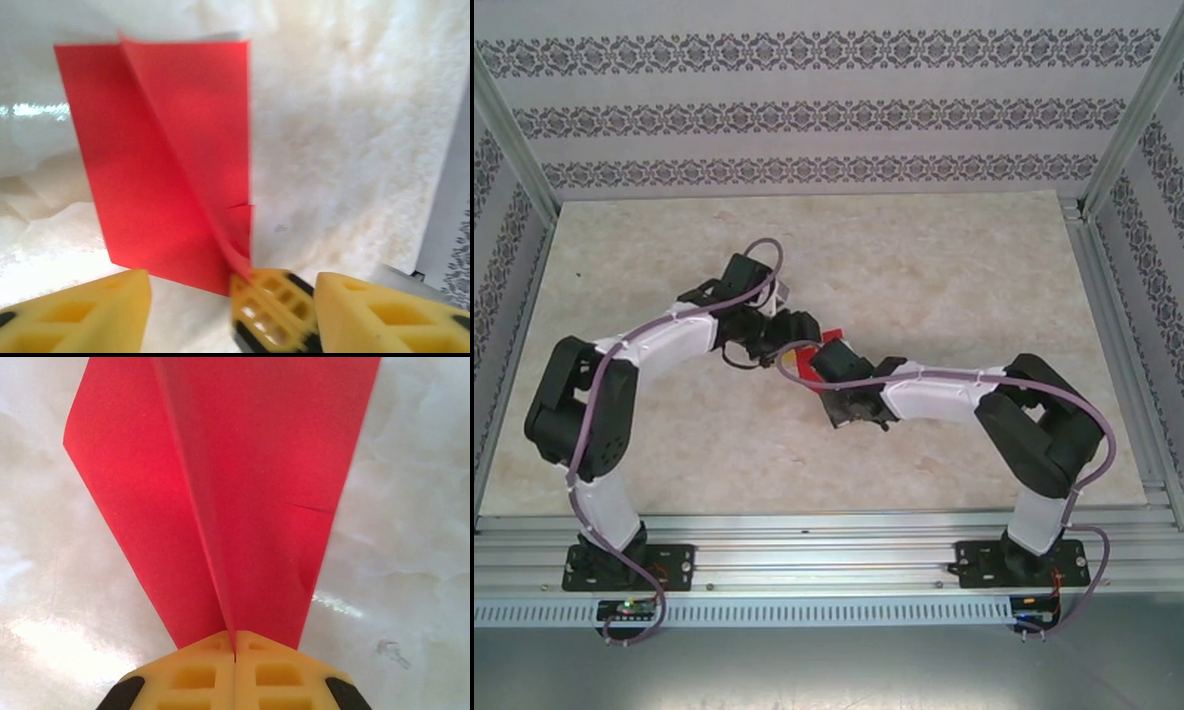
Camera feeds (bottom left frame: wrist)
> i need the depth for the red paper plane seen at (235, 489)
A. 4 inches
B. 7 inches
A
